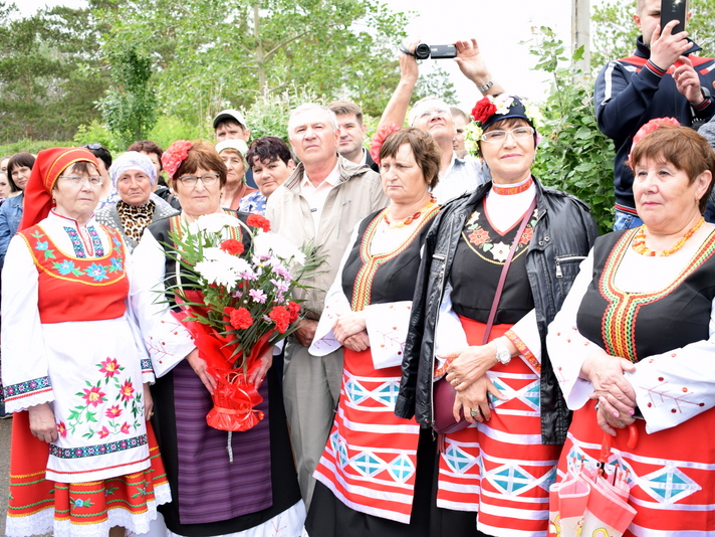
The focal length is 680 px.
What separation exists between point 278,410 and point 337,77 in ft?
59.4

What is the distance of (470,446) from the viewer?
2999 mm

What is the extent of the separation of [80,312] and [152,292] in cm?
37

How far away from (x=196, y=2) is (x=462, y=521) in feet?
66.1

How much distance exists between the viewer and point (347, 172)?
163 inches

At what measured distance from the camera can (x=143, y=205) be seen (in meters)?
4.76

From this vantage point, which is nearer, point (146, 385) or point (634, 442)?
point (634, 442)

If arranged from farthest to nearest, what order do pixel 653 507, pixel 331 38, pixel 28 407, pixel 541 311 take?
pixel 331 38 > pixel 28 407 > pixel 541 311 > pixel 653 507

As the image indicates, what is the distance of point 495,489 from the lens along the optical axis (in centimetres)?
278

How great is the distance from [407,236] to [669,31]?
1.54 metres

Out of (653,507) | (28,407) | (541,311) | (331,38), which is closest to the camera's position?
(653,507)

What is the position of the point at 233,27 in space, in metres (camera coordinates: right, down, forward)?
(-3.80, -7.38, 21.00)

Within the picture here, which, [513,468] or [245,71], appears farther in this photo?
[245,71]

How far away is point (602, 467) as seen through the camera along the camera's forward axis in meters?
2.44

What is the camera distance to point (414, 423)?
324 centimetres

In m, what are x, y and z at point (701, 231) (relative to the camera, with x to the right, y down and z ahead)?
(1.24, -0.13, 2.42)

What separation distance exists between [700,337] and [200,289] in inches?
93.1

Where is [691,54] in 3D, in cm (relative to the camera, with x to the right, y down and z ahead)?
(181, -116, 365)

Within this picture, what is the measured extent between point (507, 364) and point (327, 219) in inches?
63.6

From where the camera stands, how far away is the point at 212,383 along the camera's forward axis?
3.60 m

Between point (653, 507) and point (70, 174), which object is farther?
point (70, 174)

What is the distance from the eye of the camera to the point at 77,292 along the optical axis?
3375 millimetres

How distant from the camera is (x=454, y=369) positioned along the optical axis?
284 cm
